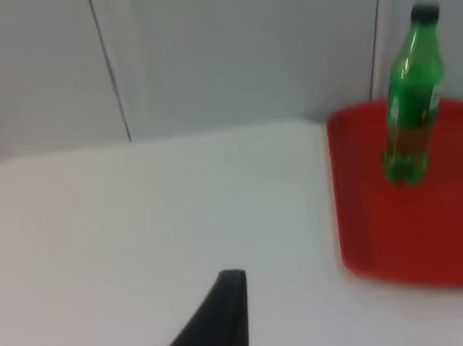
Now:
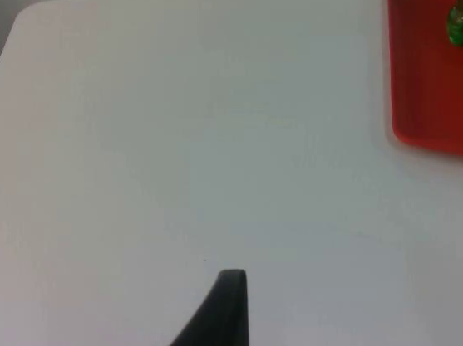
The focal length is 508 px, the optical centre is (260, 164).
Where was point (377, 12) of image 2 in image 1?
[321, 155]
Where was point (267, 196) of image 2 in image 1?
hidden
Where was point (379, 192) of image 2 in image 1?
[335, 327]
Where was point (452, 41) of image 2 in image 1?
[388, 179]
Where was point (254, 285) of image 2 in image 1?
out of view
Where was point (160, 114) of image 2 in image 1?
[124, 260]
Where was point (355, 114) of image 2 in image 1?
[307, 251]
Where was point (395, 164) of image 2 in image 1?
[347, 298]
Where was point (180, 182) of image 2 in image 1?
[143, 330]
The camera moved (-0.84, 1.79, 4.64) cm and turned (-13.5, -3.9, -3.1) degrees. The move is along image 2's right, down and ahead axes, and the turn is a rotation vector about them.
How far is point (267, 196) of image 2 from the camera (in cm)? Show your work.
Match in image 1: hidden, so can't triangulate
Depth by eye ~ 49.1 cm
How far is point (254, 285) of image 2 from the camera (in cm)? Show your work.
Match in image 1: out of view, so can't triangulate
Depth by eye ~ 43.2 cm
